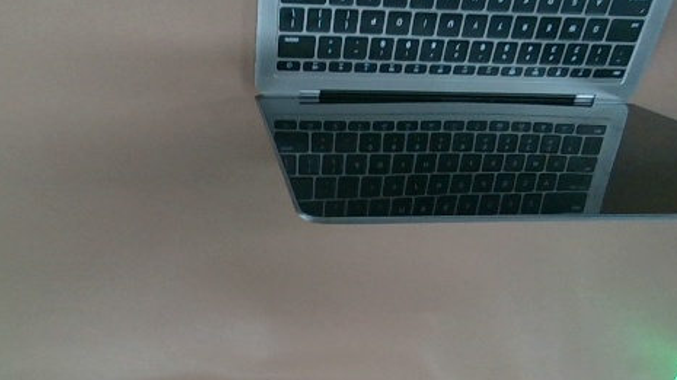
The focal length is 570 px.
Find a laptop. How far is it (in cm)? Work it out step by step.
Position in the image: (460, 21)
Opposite edges: (256, 45), (654, 45)
Size in the image = 654 - 256 = 398 px
Real size ≈ 30.2 cm
Depth = focal length * real size / size in the image = 570 * 30.2 / 398 = 43.3 cm
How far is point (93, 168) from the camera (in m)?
0.432
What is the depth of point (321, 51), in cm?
39.9
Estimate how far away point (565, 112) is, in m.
0.417
